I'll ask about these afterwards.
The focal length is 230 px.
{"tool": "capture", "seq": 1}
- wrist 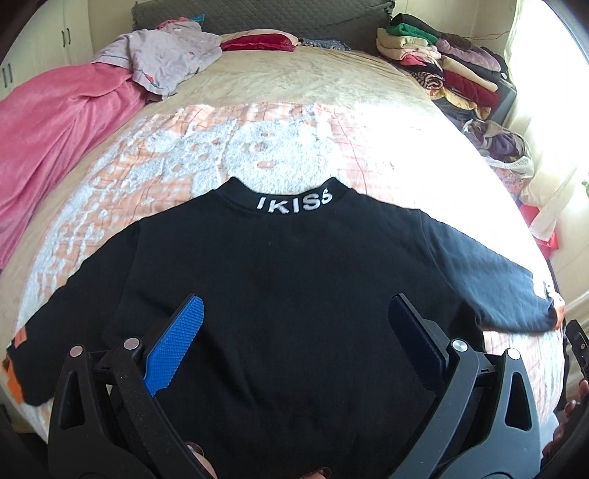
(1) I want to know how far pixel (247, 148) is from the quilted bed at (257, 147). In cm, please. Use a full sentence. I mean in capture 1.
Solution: As the crow flies, pixel (247, 148) to the quilted bed at (257, 147) is 1.7 centimeters.
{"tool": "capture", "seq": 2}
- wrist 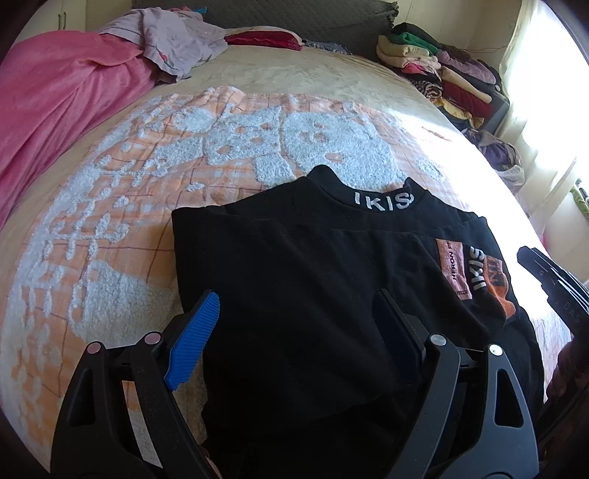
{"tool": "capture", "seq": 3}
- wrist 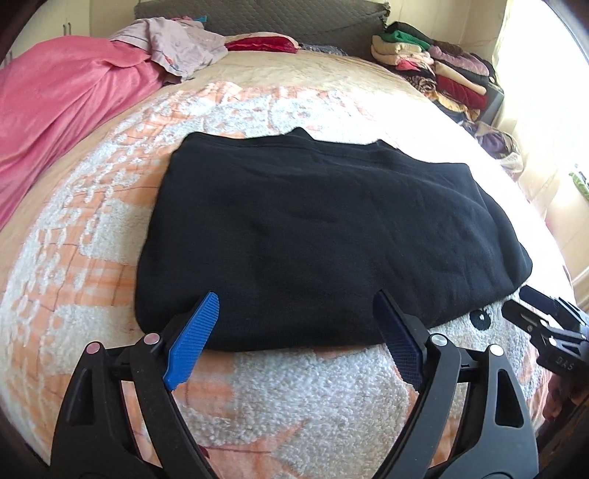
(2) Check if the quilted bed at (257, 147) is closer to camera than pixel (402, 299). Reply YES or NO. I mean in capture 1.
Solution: NO.
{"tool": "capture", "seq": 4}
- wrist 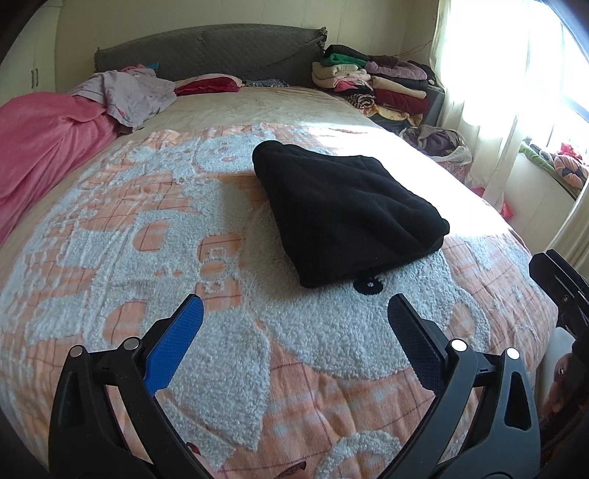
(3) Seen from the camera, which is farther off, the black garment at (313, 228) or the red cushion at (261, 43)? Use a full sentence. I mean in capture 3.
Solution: Between the black garment at (313, 228) and the red cushion at (261, 43), the more distant from the lens is the red cushion.
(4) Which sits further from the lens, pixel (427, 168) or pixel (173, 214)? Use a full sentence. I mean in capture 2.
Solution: Between pixel (173, 214) and pixel (427, 168), the one lying at greater depth is pixel (427, 168).
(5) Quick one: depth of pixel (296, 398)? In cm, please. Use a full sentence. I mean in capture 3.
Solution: From where the picture was taken, pixel (296, 398) is about 10.7 centimeters away.
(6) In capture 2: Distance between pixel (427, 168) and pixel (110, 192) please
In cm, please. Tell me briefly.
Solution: The distance from pixel (427, 168) to pixel (110, 192) is 47.9 centimeters.
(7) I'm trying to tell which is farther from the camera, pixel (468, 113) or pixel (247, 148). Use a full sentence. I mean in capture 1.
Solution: Of pixel (468, 113) and pixel (247, 148), the camera is farther from pixel (468, 113).
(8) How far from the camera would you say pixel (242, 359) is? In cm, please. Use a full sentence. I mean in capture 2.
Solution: The estimated depth of pixel (242, 359) from the camera is 11.5 centimeters.
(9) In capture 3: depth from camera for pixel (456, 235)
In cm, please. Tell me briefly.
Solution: The distance between the lens and pixel (456, 235) is 18.5 centimeters.
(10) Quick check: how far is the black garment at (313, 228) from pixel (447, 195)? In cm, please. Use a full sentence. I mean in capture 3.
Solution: Pixel (447, 195) lies at a distance from the black garment at (313, 228) of about 16.7 centimeters.
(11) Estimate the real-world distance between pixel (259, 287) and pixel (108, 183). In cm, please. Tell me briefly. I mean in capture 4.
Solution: Pixel (259, 287) and pixel (108, 183) sit about 37.9 centimeters from each other.
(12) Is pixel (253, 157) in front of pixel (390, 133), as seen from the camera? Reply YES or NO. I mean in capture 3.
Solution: YES.
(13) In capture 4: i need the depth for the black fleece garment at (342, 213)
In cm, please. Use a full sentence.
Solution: The black fleece garment at (342, 213) is at a depth of 20.8 centimeters.
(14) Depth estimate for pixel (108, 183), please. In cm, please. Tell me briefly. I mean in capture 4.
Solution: The distance between the lens and pixel (108, 183) is 32.4 centimeters.
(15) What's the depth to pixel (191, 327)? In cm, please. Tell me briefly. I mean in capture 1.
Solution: The distance from the camera to pixel (191, 327) is 9.3 centimeters.
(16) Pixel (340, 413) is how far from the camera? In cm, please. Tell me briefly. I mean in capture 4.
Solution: Along the camera's viewing axis, pixel (340, 413) is 12.5 centimeters out.
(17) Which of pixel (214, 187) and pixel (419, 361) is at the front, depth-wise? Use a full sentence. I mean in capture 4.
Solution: Between pixel (214, 187) and pixel (419, 361), the one more in the foreground is pixel (419, 361).
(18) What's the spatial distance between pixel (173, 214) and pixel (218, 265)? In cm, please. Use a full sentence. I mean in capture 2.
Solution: The actual distance between pixel (173, 214) and pixel (218, 265) is close to 6.2 centimeters.
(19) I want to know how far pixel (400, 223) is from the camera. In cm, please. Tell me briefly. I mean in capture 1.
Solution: The camera sees pixel (400, 223) at a depth of 26.1 centimeters.
